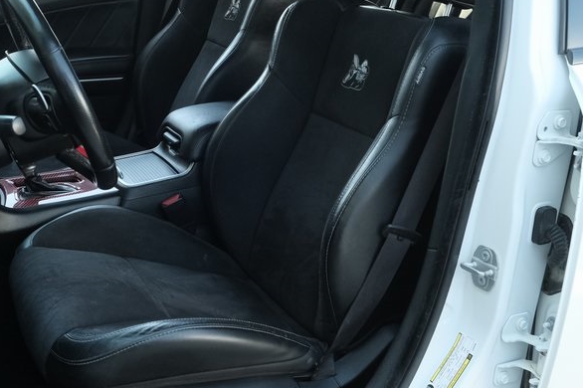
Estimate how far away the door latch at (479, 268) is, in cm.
107.9
